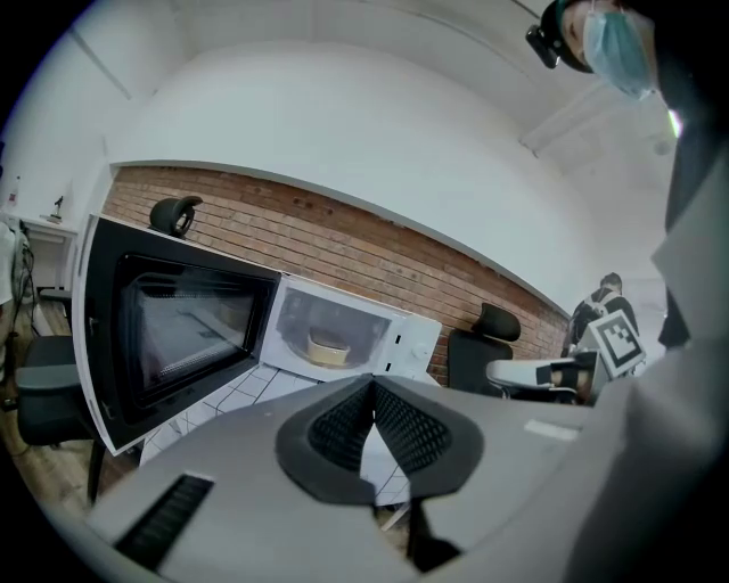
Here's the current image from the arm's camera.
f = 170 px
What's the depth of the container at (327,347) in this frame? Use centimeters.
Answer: 43 cm
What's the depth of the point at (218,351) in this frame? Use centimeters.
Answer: 24 cm
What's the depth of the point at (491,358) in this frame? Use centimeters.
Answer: 85 cm
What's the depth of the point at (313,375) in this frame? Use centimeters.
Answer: 41 cm
